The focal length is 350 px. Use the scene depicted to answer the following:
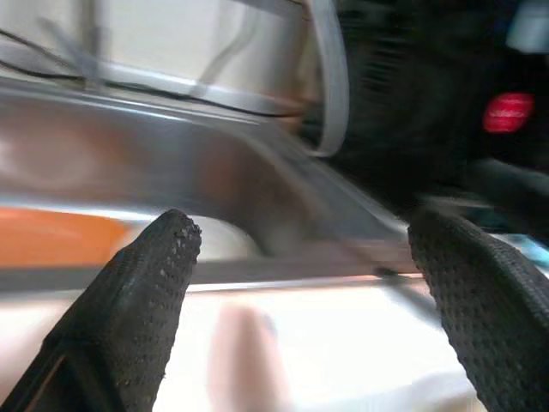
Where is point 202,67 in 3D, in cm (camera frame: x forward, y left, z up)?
(57.6, 12.3, 23.3)

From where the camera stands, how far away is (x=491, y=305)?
67 mm

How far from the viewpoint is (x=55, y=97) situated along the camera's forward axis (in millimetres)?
442

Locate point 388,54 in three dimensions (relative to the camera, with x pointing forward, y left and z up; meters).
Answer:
(0.389, -0.126, 0.173)

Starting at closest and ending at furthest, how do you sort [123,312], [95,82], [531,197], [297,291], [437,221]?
1. [123,312]
2. [437,221]
3. [531,197]
4. [297,291]
5. [95,82]

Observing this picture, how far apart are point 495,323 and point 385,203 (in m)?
0.319

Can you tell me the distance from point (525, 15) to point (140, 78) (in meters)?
0.507

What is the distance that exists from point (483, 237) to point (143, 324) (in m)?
0.074

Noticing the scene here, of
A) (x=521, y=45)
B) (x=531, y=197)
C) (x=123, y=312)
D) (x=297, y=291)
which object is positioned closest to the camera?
(x=123, y=312)

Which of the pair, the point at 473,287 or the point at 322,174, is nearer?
the point at 473,287

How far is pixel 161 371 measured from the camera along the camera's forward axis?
0.244 feet

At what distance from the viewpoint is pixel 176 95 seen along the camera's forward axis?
568 mm

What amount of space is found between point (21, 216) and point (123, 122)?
0.183 m

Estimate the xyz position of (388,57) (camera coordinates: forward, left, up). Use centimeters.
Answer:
(38.9, -12.6, 17.0)

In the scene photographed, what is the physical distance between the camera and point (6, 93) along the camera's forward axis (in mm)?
418

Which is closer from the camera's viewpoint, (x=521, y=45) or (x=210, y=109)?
(x=521, y=45)

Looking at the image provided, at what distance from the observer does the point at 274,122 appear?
1.929 feet

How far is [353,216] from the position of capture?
0.338 meters

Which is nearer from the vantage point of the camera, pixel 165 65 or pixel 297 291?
pixel 297 291

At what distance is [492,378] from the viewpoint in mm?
68

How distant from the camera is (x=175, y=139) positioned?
20.08 inches

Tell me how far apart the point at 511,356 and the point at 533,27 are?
416 millimetres

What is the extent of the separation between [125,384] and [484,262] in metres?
0.072
